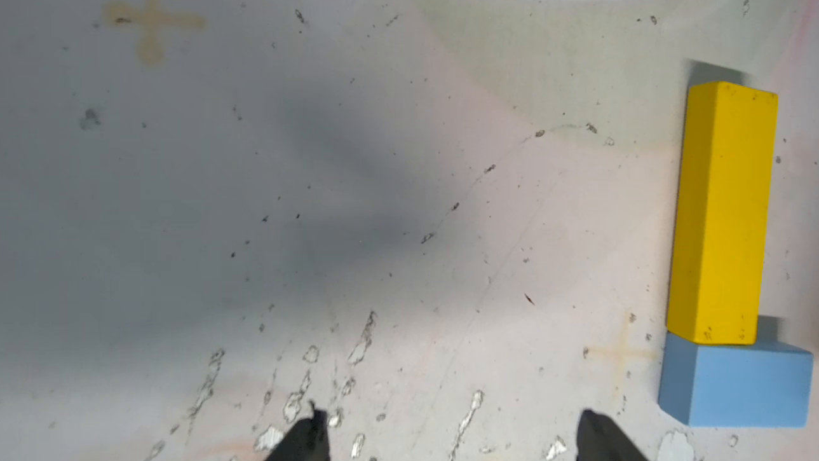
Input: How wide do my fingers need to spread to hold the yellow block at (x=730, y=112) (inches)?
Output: 1.3 in
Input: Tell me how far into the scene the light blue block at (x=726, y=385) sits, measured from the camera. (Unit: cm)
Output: 15.7 cm
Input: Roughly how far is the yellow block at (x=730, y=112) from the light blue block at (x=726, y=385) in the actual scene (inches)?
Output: 3.7 in
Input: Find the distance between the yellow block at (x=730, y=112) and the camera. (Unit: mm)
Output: 157 mm
